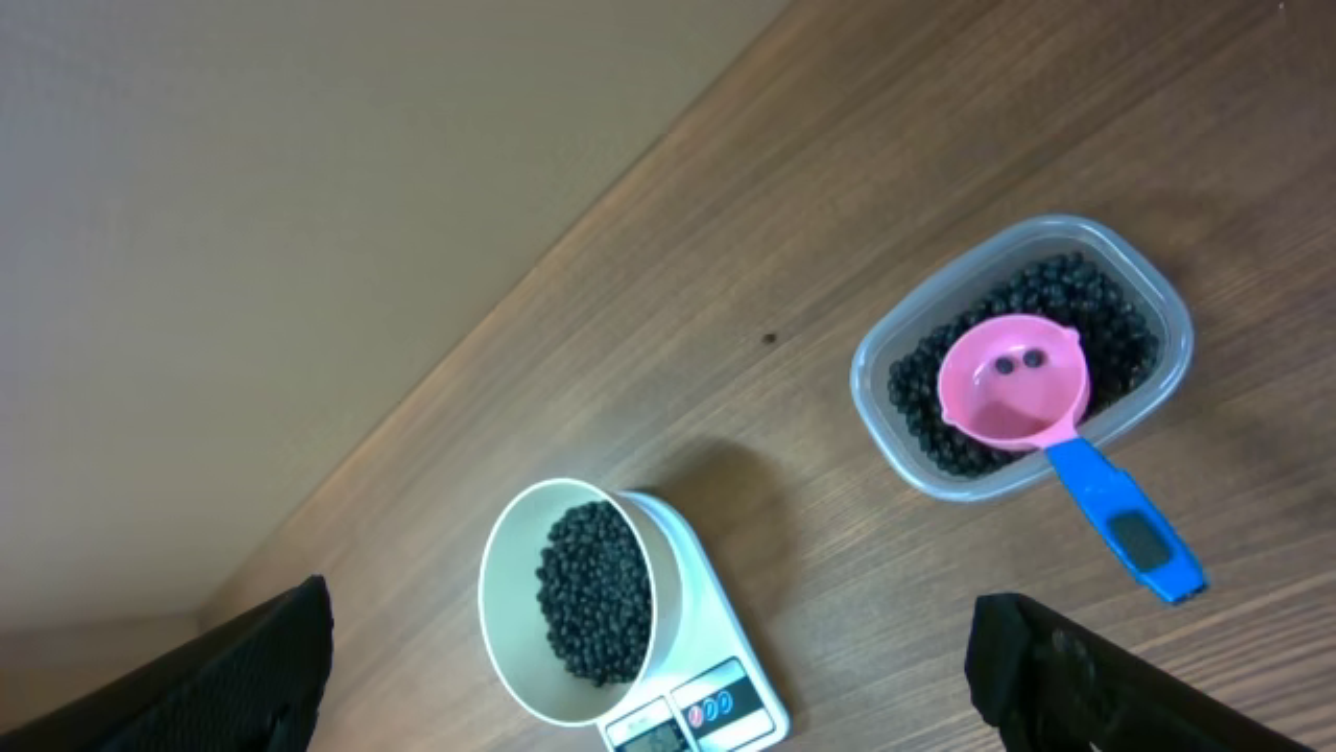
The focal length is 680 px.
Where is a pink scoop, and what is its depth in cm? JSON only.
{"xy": [1013, 404], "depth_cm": 38.5}
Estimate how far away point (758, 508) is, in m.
0.508
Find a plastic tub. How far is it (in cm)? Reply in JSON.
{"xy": [1055, 232], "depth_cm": 35.9}
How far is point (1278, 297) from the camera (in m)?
0.355
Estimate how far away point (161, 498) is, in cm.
74.3
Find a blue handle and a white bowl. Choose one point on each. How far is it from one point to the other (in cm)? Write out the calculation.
Blue handle: at (1134, 529), depth ≈ 30.3 cm
White bowl: at (558, 696), depth ≈ 49.0 cm
Offset across the image ≈ 33.2 cm
Depth offset = 49.0 - 30.3 = 18.7 cm
Straight-line distance = √(offset across the image² + depth offset²) = √(33.2² + 18.7²) = 38.1 cm
